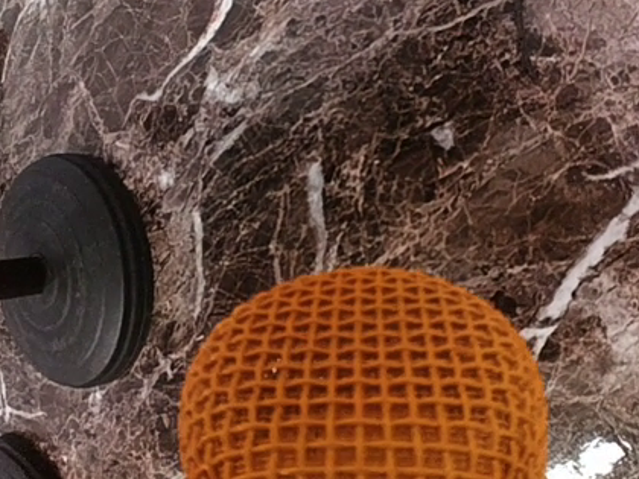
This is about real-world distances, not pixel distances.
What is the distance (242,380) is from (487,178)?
0.11 meters

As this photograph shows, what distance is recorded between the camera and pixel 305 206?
0.18 metres

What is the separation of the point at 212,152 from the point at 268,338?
0.13 m

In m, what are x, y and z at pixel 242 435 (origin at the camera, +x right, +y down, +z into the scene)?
(-0.011, 0.027, 0.067)

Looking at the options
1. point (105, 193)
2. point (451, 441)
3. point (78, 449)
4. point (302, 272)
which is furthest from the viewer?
point (78, 449)

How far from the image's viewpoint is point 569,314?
14.3cm

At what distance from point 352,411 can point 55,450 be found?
262 millimetres

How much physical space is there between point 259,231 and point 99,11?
0.14 meters

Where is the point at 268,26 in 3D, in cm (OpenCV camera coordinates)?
(-2.0, -7.8, 18.0)

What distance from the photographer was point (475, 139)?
0.15 m

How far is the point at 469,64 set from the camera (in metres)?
0.15

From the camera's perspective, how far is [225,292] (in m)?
0.19

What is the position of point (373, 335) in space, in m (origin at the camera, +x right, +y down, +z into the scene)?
(0.008, 0.014, 0.076)

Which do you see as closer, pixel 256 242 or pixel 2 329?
pixel 256 242

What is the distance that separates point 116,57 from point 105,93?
0.056 feet

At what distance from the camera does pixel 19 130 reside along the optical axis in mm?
249

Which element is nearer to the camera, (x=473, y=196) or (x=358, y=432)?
(x=358, y=432)

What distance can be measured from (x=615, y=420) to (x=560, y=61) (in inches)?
4.45

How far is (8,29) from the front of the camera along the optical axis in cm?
25.5

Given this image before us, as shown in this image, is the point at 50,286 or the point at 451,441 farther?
the point at 50,286

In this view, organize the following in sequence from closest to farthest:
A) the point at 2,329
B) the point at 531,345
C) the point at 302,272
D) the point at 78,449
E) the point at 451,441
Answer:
the point at 451,441 < the point at 531,345 < the point at 302,272 < the point at 78,449 < the point at 2,329

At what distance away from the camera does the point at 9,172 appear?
254 mm

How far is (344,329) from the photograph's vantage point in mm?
77
